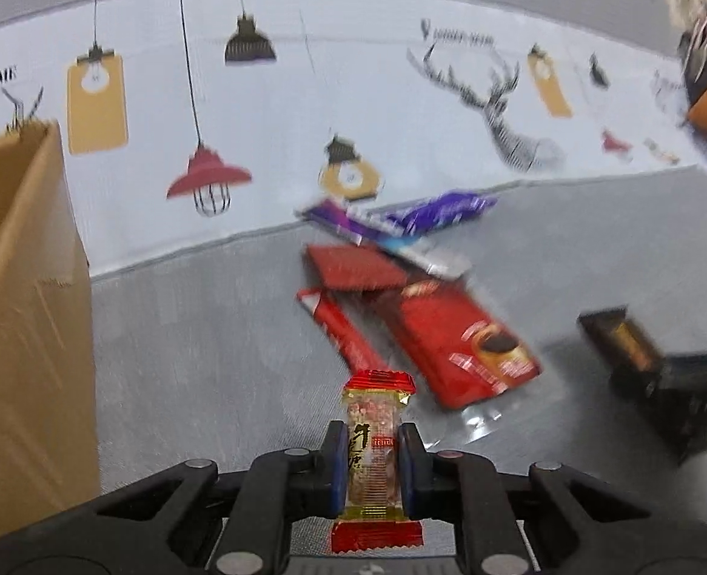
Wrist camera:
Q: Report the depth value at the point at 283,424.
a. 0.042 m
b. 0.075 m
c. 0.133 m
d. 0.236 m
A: d
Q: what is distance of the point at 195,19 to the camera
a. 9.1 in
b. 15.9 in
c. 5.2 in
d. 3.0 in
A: b
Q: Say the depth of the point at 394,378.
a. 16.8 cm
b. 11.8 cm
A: a
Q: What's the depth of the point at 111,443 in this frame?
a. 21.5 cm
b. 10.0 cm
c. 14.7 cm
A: a
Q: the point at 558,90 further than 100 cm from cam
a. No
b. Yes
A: a
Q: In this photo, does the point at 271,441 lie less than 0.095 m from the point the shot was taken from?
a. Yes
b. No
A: b
